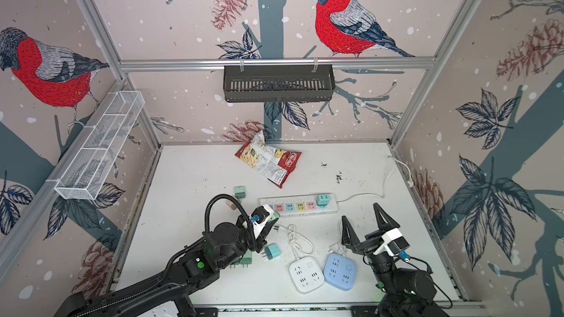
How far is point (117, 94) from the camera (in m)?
0.907
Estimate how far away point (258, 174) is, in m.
1.109
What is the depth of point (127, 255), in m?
0.895
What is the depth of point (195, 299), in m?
0.809
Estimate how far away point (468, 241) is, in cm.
81.6
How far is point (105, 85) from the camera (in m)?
0.937
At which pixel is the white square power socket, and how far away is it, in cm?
(306, 274), 81.1 cm
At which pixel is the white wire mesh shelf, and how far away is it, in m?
(101, 140), 0.815 m
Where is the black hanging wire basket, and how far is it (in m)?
(314, 83), 0.953 m
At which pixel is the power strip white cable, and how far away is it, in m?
(410, 182), 1.113 m
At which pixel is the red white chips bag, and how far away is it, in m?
(277, 166), 1.082 m
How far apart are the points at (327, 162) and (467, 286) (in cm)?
65.3
